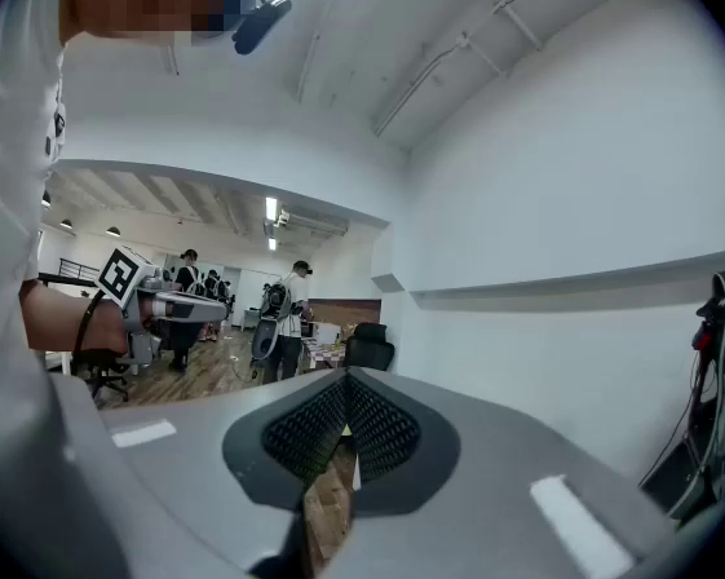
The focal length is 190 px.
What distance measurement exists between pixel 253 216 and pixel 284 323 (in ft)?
14.009

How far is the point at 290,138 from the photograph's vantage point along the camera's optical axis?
4.718 ft

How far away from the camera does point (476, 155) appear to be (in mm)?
1148

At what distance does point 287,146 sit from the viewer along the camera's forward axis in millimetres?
1429

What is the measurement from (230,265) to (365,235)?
15.665 ft

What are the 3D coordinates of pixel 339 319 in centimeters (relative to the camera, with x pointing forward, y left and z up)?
(398.3, 47.6, -63.0)

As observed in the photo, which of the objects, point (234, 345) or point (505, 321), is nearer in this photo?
point (505, 321)

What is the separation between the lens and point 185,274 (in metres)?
2.132

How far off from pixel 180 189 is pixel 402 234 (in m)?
5.061

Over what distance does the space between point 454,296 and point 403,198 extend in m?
1.164

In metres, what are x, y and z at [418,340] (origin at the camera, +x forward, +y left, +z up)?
(1.760, -0.513, -0.474)

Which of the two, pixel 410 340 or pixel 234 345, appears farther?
pixel 234 345

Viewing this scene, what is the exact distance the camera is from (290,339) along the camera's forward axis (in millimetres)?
2330

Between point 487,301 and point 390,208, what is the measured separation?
124.3cm

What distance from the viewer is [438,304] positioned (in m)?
1.604

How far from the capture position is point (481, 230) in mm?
1119

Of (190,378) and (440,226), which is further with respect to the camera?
(190,378)

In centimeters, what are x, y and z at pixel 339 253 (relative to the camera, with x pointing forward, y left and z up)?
(413.1, 50.1, 76.7)

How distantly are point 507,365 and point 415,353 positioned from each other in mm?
846

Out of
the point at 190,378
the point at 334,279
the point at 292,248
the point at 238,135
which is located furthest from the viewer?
the point at 292,248

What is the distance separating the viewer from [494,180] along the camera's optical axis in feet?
3.372

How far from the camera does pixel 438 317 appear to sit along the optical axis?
5.188 ft

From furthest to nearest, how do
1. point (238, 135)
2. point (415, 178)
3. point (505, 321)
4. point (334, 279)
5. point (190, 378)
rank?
point (334, 279) > point (190, 378) > point (415, 178) > point (238, 135) > point (505, 321)
